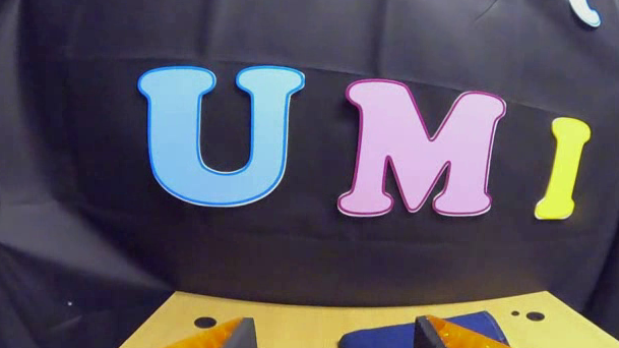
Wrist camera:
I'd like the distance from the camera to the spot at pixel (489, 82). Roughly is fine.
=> 60 cm
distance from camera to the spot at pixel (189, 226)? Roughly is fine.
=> 68 cm
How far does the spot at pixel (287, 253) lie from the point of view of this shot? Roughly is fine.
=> 70 cm
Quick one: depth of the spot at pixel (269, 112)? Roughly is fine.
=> 62 cm
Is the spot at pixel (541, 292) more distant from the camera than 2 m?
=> no
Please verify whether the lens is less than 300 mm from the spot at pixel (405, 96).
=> no
